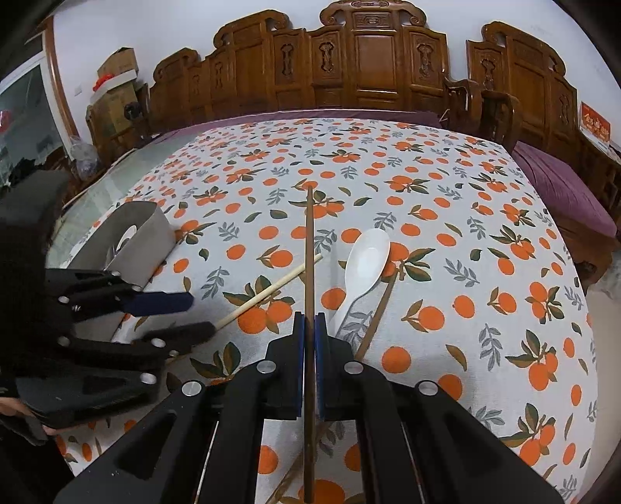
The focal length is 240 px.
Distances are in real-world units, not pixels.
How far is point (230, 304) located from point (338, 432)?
0.134 meters

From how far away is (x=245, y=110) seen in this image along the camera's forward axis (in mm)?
1175

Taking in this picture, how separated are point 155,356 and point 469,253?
0.879 ft

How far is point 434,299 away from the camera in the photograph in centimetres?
17.3

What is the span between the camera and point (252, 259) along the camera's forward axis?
228mm

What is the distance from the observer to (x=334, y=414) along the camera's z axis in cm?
6.7

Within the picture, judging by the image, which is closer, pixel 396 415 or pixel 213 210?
pixel 396 415

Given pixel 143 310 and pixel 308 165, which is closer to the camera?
pixel 143 310

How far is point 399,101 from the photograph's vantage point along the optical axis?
87.4cm

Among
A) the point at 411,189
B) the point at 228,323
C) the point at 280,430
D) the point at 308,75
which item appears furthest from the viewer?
the point at 308,75

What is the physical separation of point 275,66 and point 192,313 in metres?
1.357

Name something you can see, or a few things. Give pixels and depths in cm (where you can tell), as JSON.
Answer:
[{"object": "dark brown chopstick", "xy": [309, 248], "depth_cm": 15.5}, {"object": "white plastic spoon", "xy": [365, 258], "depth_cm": 19.4}, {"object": "bench", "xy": [569, 187]}]

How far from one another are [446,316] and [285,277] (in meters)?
0.138

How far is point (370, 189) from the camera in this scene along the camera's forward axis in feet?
0.925

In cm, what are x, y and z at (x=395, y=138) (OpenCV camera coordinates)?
(16.7, -24.0, 39.7)

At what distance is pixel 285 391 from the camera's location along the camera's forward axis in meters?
0.071

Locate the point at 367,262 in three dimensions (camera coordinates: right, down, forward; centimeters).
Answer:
(4.8, 0.0, 19.2)

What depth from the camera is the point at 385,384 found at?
69 millimetres
